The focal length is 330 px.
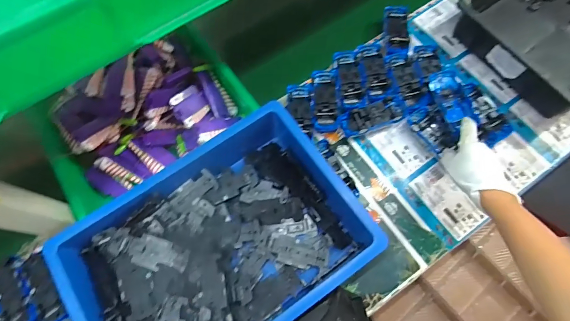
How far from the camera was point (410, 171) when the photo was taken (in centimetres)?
65.7

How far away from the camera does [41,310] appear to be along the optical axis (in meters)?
0.55

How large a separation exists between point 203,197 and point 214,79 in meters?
0.26

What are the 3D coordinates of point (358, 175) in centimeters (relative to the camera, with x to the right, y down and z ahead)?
(14.8, 3.1, 65.9)

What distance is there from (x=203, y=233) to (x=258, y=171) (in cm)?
15.2

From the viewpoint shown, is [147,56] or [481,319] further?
[481,319]

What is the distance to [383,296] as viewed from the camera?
57.7 cm

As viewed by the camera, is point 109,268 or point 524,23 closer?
point 109,268

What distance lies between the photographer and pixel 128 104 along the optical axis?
63.1 cm

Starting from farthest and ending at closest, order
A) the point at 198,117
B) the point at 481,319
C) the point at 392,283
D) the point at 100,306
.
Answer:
1. the point at 481,319
2. the point at 198,117
3. the point at 392,283
4. the point at 100,306

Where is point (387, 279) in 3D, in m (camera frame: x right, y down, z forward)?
(0.184, 0.213, 0.589)

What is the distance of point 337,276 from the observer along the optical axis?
49.8cm

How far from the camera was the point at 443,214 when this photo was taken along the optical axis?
0.62 meters

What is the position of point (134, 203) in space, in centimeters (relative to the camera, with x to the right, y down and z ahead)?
(-25.2, 7.2, 54.9)

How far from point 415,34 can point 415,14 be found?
5.1 cm

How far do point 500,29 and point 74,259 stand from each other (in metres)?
0.99

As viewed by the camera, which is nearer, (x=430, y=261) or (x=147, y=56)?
(x=430, y=261)

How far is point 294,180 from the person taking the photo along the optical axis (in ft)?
2.04

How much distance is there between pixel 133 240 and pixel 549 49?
3.131 feet

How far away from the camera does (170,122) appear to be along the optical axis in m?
0.67

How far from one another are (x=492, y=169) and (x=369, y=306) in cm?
30.4

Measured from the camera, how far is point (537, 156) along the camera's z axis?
64.8 centimetres

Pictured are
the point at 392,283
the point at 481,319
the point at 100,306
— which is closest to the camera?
the point at 100,306
